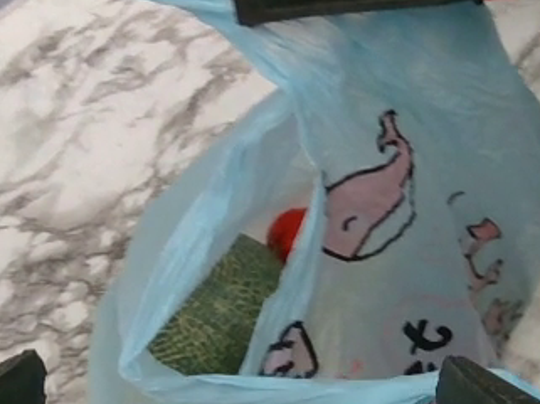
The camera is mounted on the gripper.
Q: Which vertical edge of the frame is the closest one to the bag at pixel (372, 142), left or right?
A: right
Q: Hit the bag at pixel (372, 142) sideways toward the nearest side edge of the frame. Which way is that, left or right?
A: right
